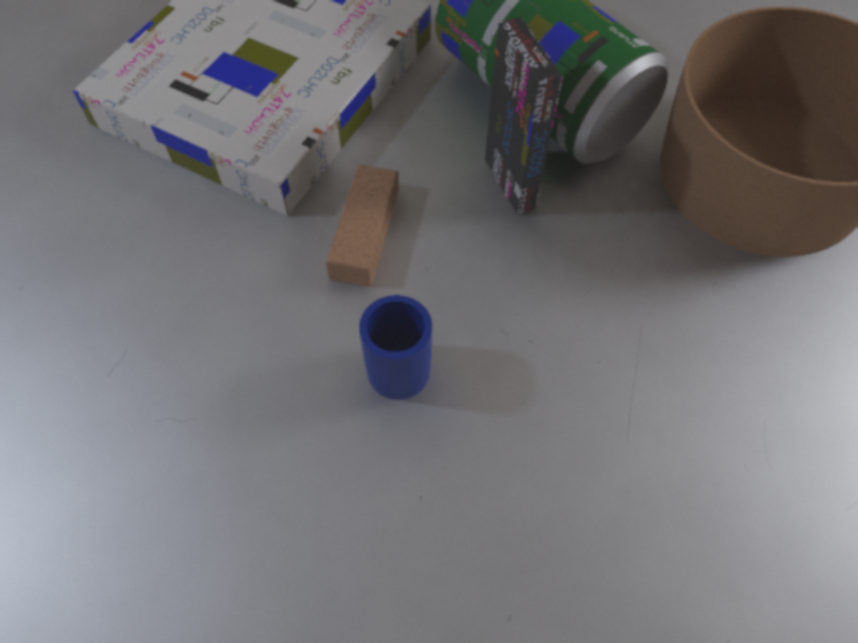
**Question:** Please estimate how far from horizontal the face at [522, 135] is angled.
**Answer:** 90°

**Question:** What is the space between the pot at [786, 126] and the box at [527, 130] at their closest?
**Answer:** 6.8 cm

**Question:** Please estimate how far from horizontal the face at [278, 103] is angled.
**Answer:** 0°

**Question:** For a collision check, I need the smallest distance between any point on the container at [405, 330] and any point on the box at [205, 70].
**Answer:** 9.3 cm

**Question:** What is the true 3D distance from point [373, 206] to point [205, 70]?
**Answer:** 12.9 cm

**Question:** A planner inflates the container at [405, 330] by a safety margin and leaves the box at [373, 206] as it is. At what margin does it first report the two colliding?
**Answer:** 3.3 cm

